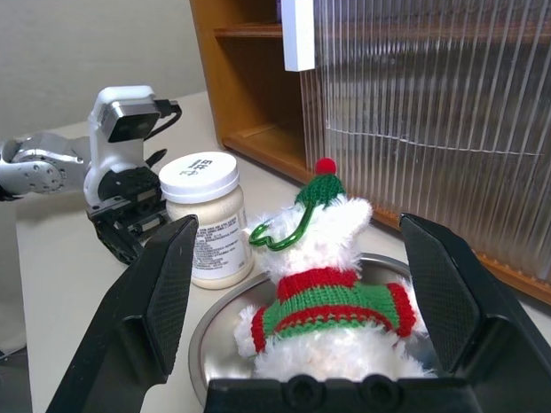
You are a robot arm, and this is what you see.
Depth to the spot at pixel (x=175, y=184), please.
Maybe 24.4 cm.
i need the depth for the spot at pixel (x=468, y=106)
22.6 cm, roughly.
Depth estimate for the spot at pixel (x=394, y=372), please.
Its depth is about 16.0 cm.
please estimate depth for the spot at pixel (x=279, y=314)
The spot at pixel (x=279, y=314) sits about 19.0 cm away.
The spot at pixel (x=354, y=116) is less than 70 cm from camera, true?
Yes
The spot at pixel (x=241, y=211) — depth?
It's 27.3 cm away.
Give me the depth of the spot at pixel (x=133, y=214).
Approximately 30.2 cm.
